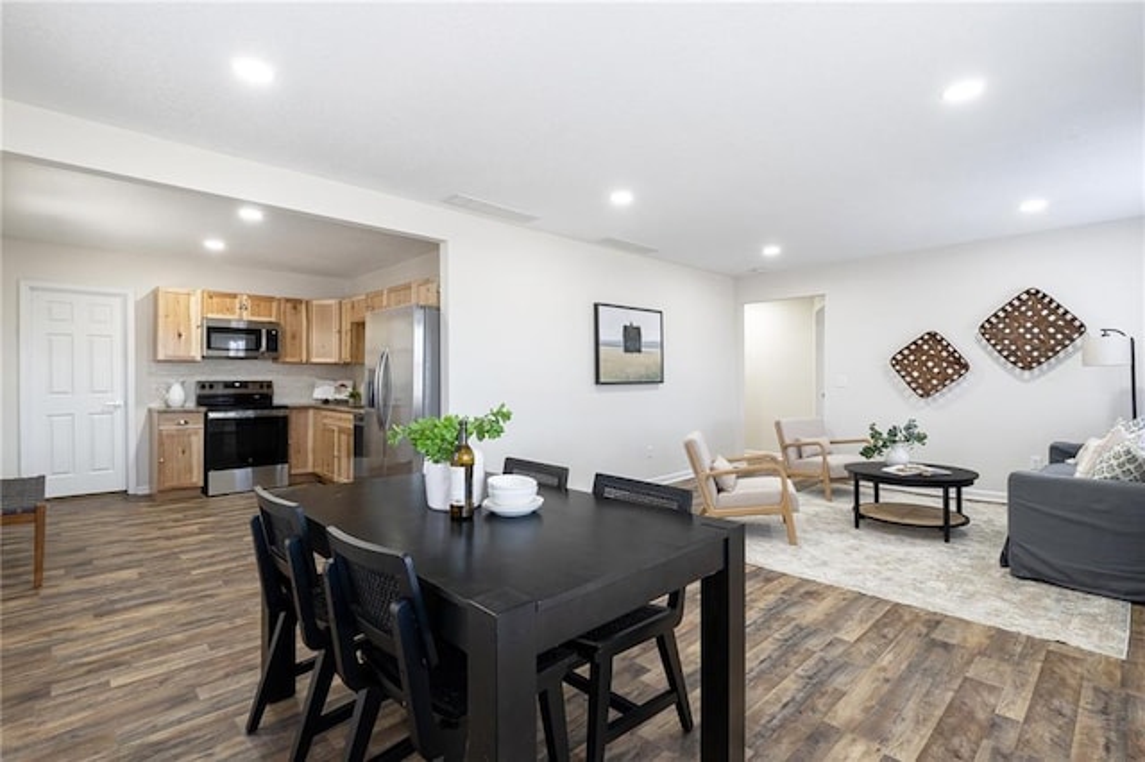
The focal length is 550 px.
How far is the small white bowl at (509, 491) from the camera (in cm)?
187.9
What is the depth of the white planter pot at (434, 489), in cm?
195.3
